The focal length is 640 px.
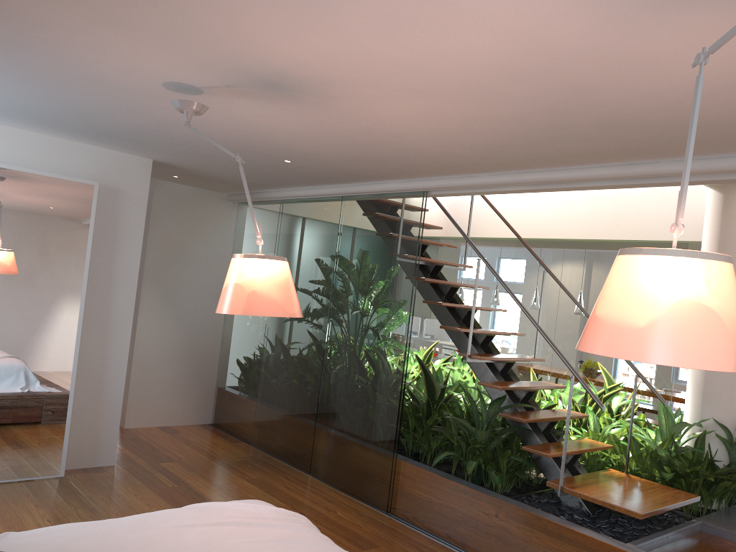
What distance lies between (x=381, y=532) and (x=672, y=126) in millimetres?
2967

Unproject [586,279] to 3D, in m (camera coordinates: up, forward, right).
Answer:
(-0.04, 6.19, 2.13)

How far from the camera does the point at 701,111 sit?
2.36m

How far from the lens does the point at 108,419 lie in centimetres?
479

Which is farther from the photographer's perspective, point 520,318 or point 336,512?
point 520,318

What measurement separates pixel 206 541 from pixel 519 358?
2.84m

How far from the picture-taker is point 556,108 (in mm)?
2524

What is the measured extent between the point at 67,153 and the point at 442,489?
11.4ft

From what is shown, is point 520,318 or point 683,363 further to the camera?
point 520,318

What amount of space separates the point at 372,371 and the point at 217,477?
1.44 m

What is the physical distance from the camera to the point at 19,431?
4.27 metres

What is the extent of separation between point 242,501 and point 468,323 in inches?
102

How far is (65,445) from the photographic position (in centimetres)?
446

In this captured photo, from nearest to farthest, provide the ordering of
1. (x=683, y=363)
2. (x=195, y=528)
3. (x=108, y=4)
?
(x=683, y=363)
(x=108, y=4)
(x=195, y=528)

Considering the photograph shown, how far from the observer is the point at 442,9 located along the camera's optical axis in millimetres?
1780

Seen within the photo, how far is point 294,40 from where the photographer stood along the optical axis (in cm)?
214

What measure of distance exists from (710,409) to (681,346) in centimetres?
363

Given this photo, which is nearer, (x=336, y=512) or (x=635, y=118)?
(x=635, y=118)

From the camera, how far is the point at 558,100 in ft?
7.97

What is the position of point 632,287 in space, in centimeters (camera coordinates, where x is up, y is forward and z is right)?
(-2, 133, 55)

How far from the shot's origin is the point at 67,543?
2.16 meters

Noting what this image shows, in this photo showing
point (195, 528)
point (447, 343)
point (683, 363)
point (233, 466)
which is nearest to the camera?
point (683, 363)

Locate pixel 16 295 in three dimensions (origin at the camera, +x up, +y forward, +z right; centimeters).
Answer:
(-13, 423, -233)
